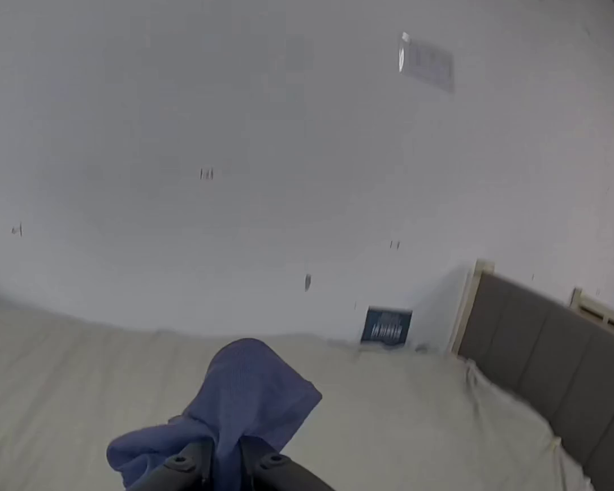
1. Tell me which of the spot at pixel [385, 413] and the spot at pixel [0, 275] is more distant from the lens.
the spot at pixel [0, 275]
2. Tell me which of the spot at pixel [177, 389] and the spot at pixel [83, 162] is more distant from the lens.
the spot at pixel [83, 162]
3. I need to know: is the spot at pixel [368, 357] over 400 mm from the camera?
yep
4. Need depth of the spot at pixel [307, 296] from the camera.
997 mm
5. Quick check: how far is the spot at pixel [307, 296] from the spot at pixel [385, 413]?
461 mm
6. So how far away from us is the spot at pixel [366, 225] in this picture?
1011 mm
7. Please determine how far apart the spot at pixel [83, 162] and the spot at pixel [177, 389] are.
722 mm
